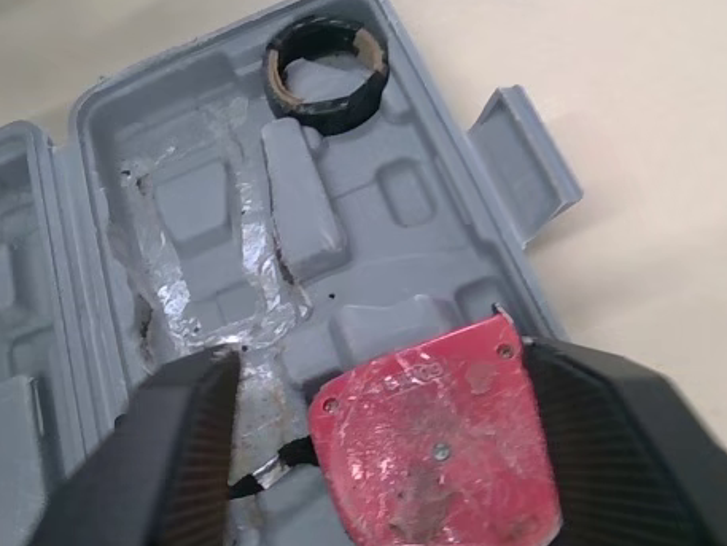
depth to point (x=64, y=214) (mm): 208
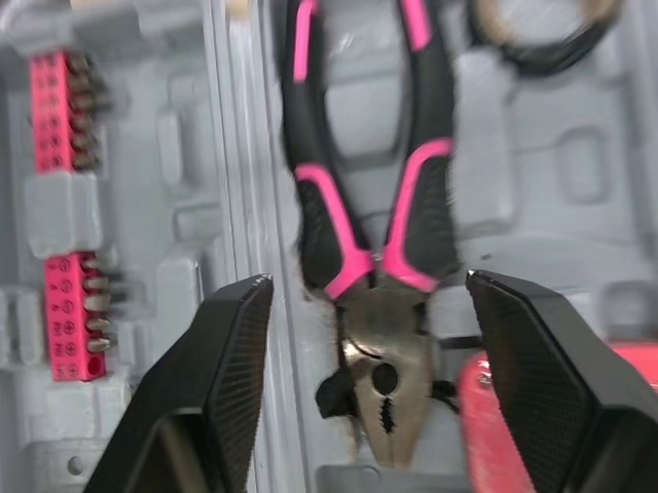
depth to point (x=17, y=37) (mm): 154
